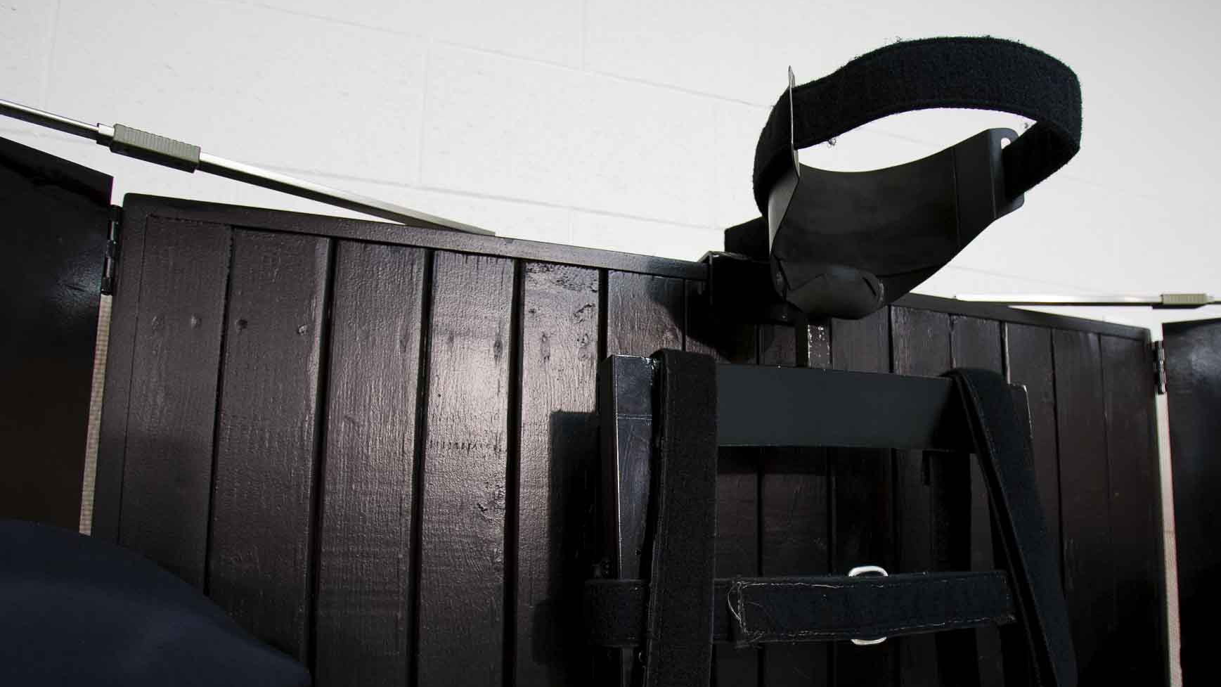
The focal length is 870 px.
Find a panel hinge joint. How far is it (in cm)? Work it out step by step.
Position in the image: (111, 252)
Endpoints: (106, 295), (117, 205)
Apparent size = √((117 - 106)² + (295 - 205)²) = 91 px
Real size ≈ 7.9 cm
Depth = focal length · real size / apparent size = 870 · 7.9 / 91 = 75.5 cm
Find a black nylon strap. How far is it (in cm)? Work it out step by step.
Position in the image: (816, 605)
Endpoints: (590, 614), (1009, 601)
Apparent size = √((1009 - 590)² + (614 - 601)²) = 419 px
Real size ≈ 34.0 cm
Depth = focal length · real size / apparent size = 870 · 34.0 / 419 = 70.6 cm
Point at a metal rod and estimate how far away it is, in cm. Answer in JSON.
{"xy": [1148, 301], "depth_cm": 119.1}
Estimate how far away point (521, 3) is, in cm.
115.4
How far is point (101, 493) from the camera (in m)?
0.727
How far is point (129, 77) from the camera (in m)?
0.975
